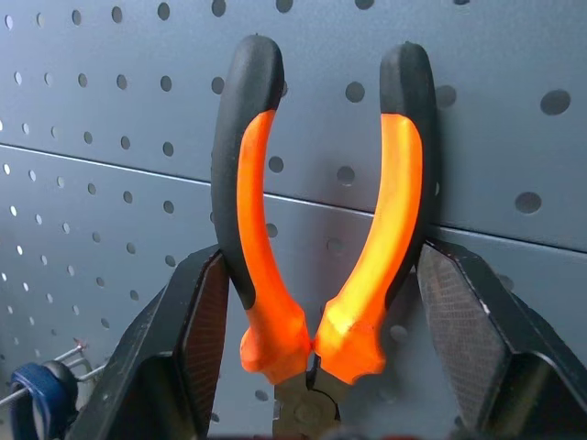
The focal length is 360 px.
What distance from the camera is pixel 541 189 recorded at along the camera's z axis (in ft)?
0.311

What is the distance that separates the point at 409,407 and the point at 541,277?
0.062 m

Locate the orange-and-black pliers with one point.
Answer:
(359, 307)

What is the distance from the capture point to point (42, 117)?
18.4 centimetres

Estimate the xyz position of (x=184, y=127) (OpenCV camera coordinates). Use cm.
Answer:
(-4.1, -3.6, 14.3)

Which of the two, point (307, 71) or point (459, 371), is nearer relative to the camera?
point (459, 371)

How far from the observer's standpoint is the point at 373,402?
13.1 cm

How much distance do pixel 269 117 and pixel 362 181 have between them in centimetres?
4.5

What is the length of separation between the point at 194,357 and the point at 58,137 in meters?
0.166

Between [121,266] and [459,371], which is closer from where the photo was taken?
[459,371]

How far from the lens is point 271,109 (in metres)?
0.082

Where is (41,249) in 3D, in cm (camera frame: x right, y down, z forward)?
(-14.7, 1.8, 21.3)

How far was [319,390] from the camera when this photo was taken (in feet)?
0.332

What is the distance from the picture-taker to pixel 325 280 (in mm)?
130

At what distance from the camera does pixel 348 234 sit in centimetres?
12.2

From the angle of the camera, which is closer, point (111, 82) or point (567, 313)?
point (567, 313)

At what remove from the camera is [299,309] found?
0.097 m

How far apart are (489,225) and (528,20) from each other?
53 mm
